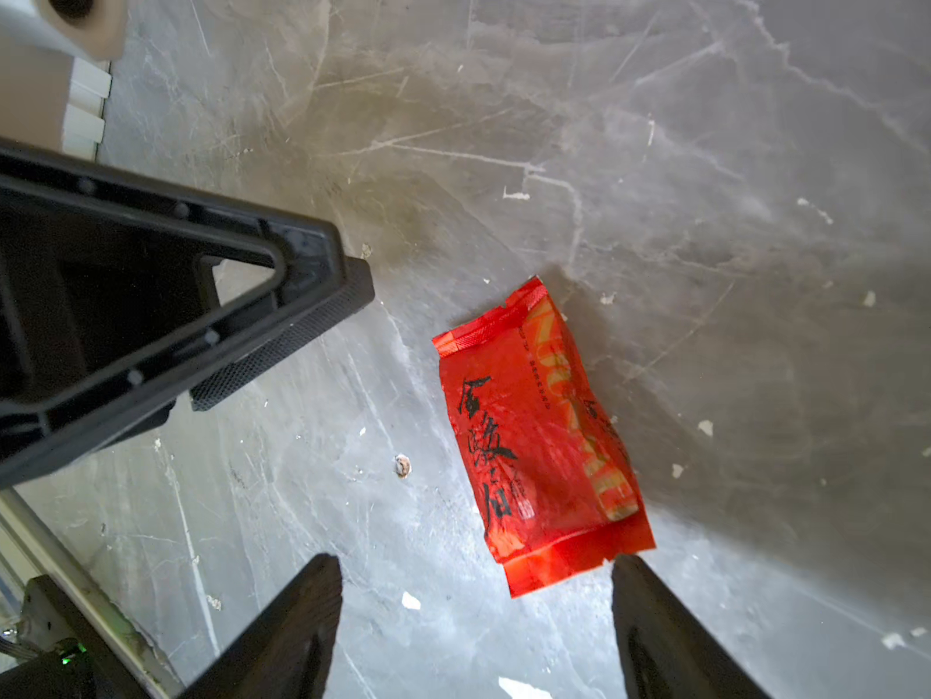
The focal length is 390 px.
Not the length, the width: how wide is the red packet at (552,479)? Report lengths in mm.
about 55 mm
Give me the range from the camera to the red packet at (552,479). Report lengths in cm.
about 13.2 cm
